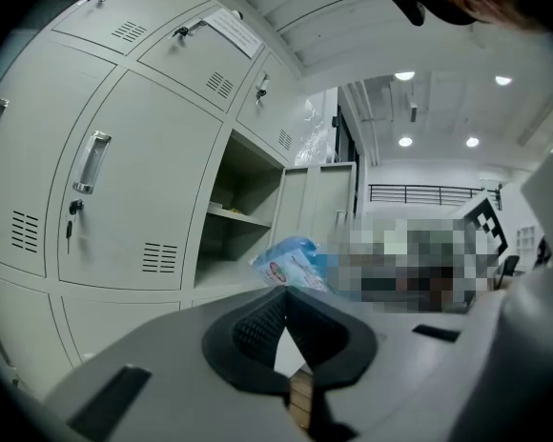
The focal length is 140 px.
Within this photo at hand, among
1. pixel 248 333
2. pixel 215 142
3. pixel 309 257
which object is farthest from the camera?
pixel 215 142

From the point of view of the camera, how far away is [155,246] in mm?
244

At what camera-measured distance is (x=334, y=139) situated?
6.720ft

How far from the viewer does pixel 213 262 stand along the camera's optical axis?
57.8 centimetres

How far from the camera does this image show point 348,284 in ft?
0.429

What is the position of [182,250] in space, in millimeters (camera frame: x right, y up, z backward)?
(-207, -65, -287)

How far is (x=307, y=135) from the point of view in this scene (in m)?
0.736

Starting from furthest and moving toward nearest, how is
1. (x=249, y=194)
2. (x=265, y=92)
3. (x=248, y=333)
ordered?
(x=249, y=194), (x=265, y=92), (x=248, y=333)

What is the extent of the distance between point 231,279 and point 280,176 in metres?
0.422

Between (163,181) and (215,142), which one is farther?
(215,142)

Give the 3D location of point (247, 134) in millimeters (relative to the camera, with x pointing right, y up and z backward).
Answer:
(-87, 251, -377)

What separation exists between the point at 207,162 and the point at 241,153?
0.647 feet

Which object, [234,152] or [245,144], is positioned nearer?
[245,144]

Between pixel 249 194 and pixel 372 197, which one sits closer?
pixel 249 194

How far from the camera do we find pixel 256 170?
63.8cm

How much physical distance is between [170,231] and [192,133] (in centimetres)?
21.7

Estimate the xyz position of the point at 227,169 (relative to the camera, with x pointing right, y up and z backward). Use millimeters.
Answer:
(-258, 269, -708)

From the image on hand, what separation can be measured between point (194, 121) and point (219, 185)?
0.501 m

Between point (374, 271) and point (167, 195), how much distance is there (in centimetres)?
35.6

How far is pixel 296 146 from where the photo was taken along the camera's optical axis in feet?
1.845

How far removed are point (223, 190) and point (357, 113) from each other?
492.2 cm

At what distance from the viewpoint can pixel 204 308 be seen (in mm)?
67

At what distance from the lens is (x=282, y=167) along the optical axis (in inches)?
20.40
